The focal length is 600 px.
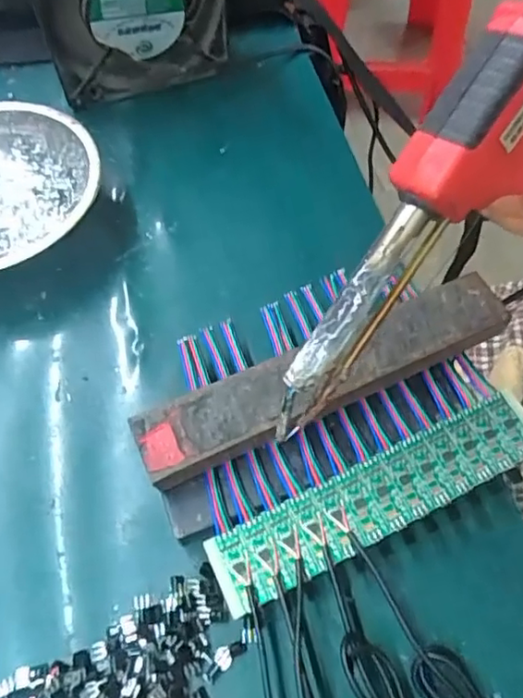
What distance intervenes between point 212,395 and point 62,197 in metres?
0.177

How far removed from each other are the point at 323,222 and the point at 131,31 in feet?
0.576

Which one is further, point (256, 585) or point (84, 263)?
point (84, 263)

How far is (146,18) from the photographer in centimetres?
36.4

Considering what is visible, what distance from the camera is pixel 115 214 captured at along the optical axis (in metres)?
0.362

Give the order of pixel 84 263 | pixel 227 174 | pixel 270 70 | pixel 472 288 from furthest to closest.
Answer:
pixel 270 70 → pixel 227 174 → pixel 84 263 → pixel 472 288

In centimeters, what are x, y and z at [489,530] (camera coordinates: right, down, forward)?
(10.7, 8.4, 28.8)

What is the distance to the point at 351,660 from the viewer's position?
0.807ft

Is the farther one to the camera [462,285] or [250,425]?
[462,285]

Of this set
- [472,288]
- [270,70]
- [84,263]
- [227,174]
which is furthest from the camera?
[270,70]

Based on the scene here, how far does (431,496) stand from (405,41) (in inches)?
63.95

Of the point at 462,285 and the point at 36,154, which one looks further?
the point at 36,154

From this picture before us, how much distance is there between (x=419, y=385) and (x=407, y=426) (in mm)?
23

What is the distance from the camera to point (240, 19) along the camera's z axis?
1.452 feet

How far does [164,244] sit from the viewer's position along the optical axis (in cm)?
36.1

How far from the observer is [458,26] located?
127.2 cm

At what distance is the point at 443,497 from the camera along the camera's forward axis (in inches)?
11.00

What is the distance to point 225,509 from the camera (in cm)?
27.7

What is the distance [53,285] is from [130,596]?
17.3 cm

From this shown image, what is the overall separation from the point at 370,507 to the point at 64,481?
14.5 centimetres

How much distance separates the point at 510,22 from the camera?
0.201m

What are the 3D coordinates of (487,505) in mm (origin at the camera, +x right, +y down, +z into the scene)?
(108, 73, 292)

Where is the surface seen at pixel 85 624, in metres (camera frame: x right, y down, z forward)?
(-0.075, 0.117, 0.270)
